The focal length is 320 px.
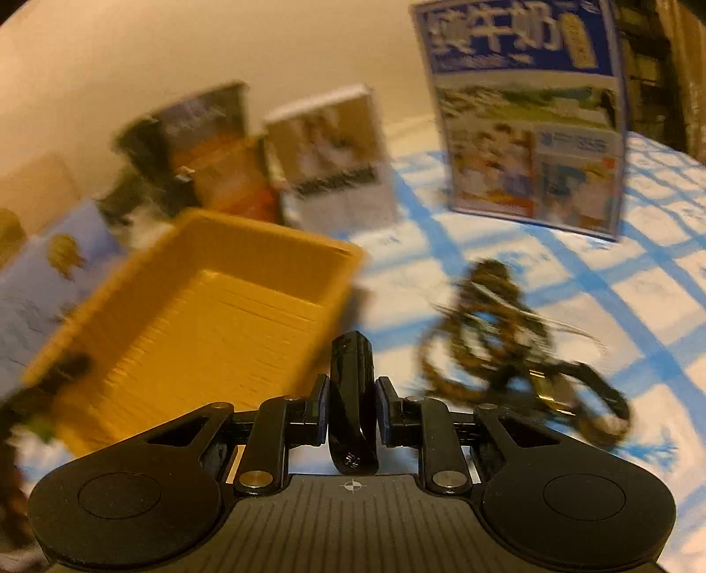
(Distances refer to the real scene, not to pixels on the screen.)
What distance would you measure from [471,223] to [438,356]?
0.692ft

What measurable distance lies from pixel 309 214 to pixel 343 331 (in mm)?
202

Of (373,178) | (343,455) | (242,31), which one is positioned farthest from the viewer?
(242,31)

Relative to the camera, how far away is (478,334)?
0.24 m

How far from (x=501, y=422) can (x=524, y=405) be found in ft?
0.42

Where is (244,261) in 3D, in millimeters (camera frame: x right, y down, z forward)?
(-114, -46, 335)

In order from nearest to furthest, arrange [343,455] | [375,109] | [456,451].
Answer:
[456,451]
[343,455]
[375,109]

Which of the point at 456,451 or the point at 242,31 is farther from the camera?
the point at 242,31

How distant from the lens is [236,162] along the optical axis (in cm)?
38.8

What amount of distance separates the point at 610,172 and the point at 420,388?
29.5 cm

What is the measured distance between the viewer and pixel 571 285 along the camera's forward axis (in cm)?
25.4

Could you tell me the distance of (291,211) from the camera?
51.4 centimetres

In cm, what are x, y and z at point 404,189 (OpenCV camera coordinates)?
(8.6, -18.9, 51.5)

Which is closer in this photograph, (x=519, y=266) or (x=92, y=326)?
(x=92, y=326)

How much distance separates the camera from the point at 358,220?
16.63 inches

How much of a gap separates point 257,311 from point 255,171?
215 millimetres

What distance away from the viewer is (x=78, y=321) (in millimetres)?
214

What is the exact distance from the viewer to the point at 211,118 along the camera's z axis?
34.5cm

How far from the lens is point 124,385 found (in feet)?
0.82

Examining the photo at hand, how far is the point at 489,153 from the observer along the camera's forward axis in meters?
0.33

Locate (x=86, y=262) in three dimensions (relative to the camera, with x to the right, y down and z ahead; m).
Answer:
(-0.333, -0.053, 0.312)

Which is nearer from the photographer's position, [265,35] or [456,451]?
[456,451]

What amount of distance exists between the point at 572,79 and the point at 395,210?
10.83 inches
